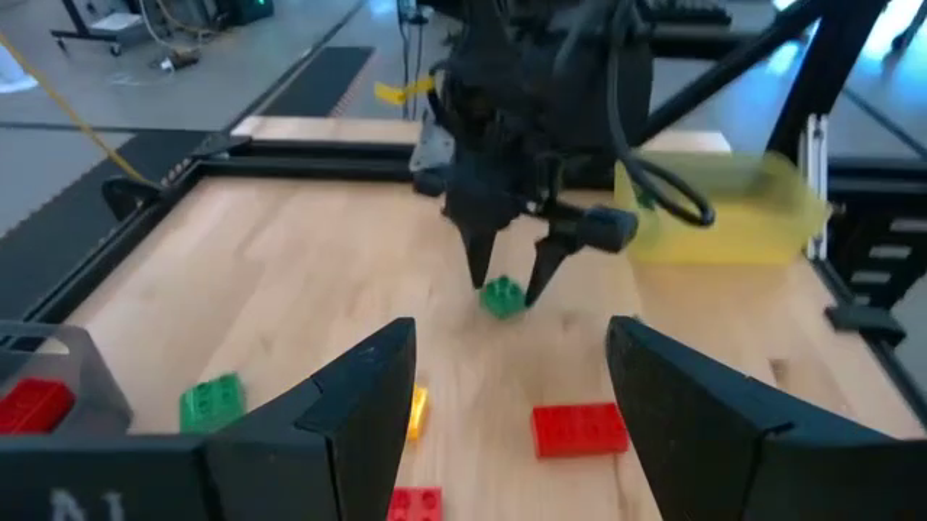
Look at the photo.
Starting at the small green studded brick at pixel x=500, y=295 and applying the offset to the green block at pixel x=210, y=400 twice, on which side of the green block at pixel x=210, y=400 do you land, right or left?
left
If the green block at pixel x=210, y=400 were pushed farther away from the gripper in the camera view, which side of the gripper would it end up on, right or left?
left
